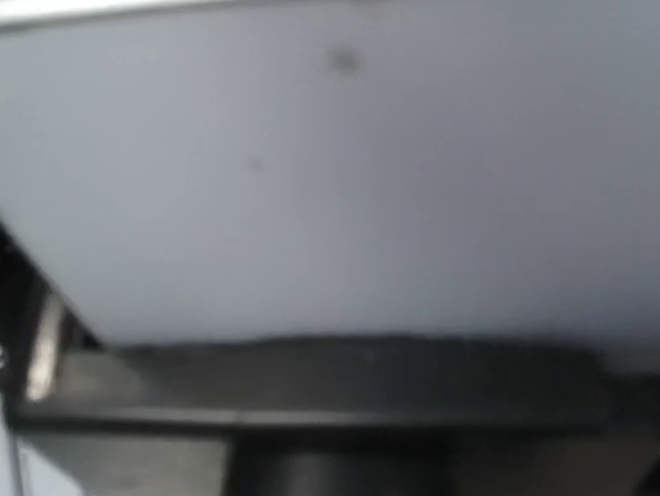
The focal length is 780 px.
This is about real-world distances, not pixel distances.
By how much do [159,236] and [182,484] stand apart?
3.2cm

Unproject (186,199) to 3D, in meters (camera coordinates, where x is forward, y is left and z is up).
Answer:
(0.060, 0.011, 0.004)

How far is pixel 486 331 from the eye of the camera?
2.90 inches

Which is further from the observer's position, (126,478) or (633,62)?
(126,478)

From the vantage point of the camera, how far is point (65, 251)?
0.217 ft

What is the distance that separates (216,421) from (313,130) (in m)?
0.030

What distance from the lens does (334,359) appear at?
0.242ft

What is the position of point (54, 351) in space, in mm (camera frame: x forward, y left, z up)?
(75, 27, -10)

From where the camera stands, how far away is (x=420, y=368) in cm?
7.3

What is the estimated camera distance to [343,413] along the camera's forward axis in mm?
69

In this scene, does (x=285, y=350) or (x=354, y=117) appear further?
(x=285, y=350)

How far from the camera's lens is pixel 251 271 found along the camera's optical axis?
0.067 metres

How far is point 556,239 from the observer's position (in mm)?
63

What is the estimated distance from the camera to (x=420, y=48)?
4.9 centimetres

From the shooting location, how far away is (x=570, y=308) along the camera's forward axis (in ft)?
0.232

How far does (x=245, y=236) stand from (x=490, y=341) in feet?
0.088

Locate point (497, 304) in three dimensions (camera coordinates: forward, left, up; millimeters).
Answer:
(70, -15, -5)

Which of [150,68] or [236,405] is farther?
[236,405]

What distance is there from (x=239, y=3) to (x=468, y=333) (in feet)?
0.132

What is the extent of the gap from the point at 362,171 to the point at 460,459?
3.3 cm
